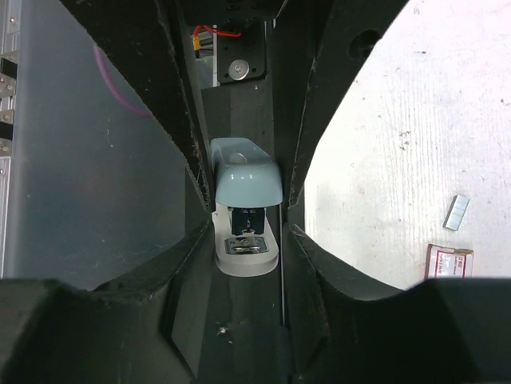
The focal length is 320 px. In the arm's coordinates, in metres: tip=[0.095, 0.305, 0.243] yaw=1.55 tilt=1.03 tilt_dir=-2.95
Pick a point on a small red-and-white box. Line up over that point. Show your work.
Small red-and-white box: pixel (445, 262)
Going straight down, the gripper lands at: (247, 230)
Gap right in the image ≈ 0.134 m
Gap up in the image ≈ -0.031 m
Image right, in the arm's axes = (cos(yaw), sin(yaw)) = (cos(1.55), sin(1.55)) = (0.021, 1.000)
Image up, in the arm's axes = (-sin(yaw), cos(yaw)) = (-1.000, 0.021)
Move = gap right × image right + gap up × image up = 0.134 × (0.021, 1.000) + (-0.031) × (-1.000, 0.021) = (0.034, 0.133) m
Goal = tip + move = (0.095, 0.305) + (0.034, 0.133) = (0.129, 0.438) m
Distance to move = √(0.034² + 0.133²) = 0.137 m
Already lined up (within 0.02 m)? 0.137 ≥ 0.02, so no
